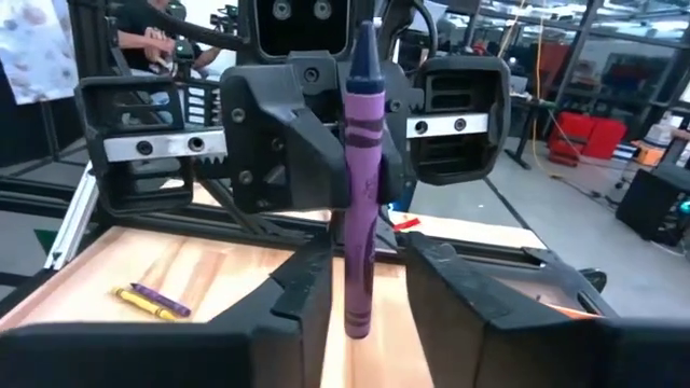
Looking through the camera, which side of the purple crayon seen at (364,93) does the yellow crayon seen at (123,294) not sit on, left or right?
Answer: right
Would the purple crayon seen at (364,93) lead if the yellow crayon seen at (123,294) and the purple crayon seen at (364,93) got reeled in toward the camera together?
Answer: yes
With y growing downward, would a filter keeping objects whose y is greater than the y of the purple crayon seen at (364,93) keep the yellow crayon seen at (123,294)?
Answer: yes
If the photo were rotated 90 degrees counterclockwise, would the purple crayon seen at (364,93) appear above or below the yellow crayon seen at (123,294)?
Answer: above
